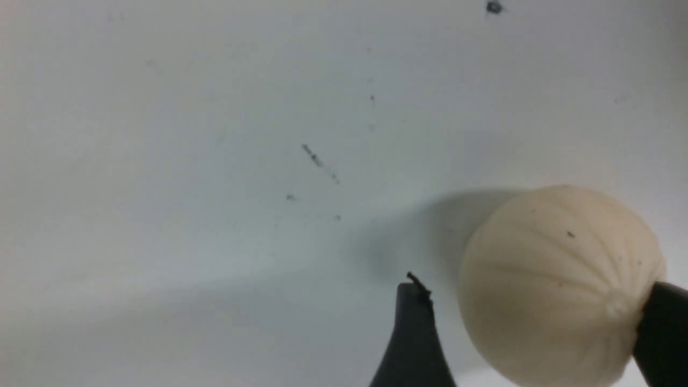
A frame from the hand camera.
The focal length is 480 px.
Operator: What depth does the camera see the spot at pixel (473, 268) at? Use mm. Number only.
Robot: 127
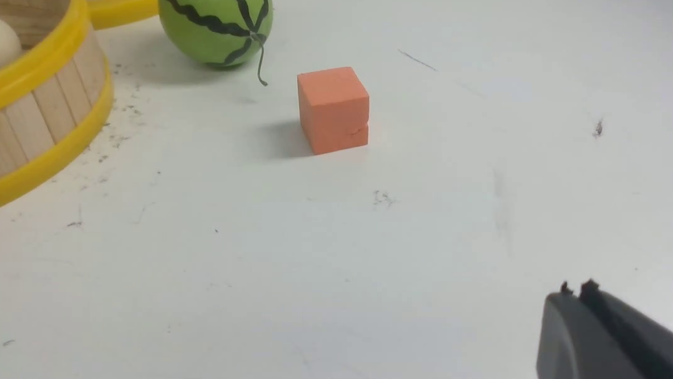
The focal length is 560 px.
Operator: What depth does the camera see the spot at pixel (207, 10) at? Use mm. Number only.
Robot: 351
